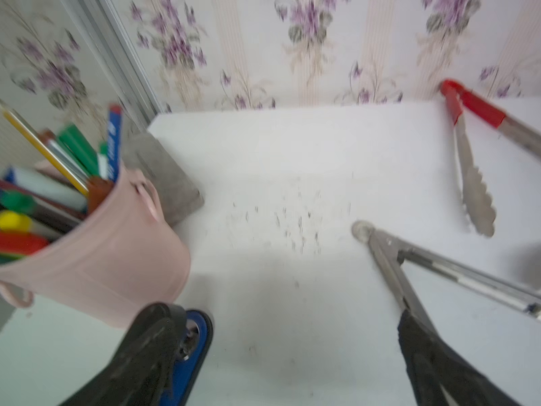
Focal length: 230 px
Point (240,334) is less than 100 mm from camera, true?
no

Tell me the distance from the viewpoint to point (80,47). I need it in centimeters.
about 35.4 cm

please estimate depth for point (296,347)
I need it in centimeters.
about 18.0 cm

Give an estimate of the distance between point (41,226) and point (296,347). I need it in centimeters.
about 18.0 cm

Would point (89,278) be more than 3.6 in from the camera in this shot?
yes

